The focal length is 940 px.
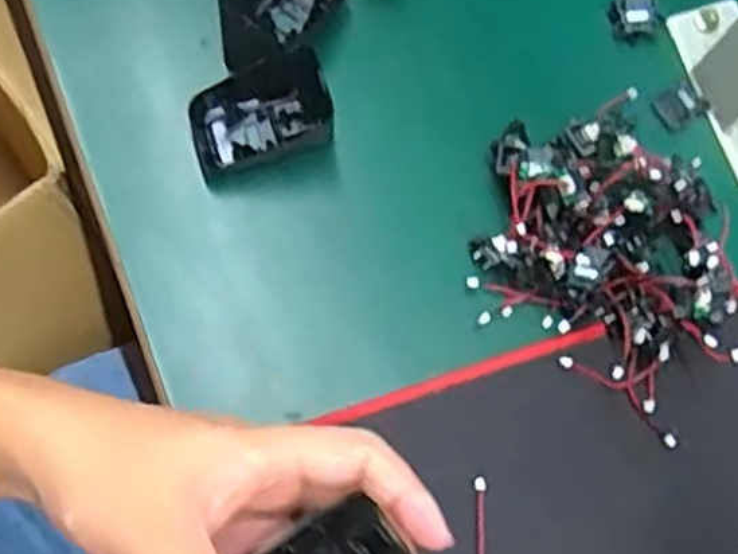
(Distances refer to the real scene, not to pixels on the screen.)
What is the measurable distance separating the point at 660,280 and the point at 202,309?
21.6 centimetres

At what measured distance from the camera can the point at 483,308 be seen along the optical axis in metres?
0.46

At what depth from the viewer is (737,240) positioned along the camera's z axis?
0.48 meters

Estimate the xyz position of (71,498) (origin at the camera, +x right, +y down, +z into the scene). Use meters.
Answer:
(-0.106, 0.079, 0.320)

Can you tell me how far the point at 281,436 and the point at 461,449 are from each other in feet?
0.39

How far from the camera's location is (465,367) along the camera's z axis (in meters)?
0.45

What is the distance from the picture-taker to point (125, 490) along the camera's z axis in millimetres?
324

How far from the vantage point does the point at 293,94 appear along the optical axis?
472 mm

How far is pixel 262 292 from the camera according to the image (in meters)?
0.45

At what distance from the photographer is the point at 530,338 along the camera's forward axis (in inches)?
18.04

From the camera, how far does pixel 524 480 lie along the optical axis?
0.44 m

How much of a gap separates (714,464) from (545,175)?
157 mm

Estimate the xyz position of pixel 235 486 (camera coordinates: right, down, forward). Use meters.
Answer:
(-0.050, 0.078, 0.341)

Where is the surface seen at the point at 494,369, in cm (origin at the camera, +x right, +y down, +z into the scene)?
(5.8, 4.5, 45.3)

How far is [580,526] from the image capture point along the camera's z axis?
17.17 inches

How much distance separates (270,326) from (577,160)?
0.16 m

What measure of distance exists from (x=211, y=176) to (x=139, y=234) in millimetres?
48
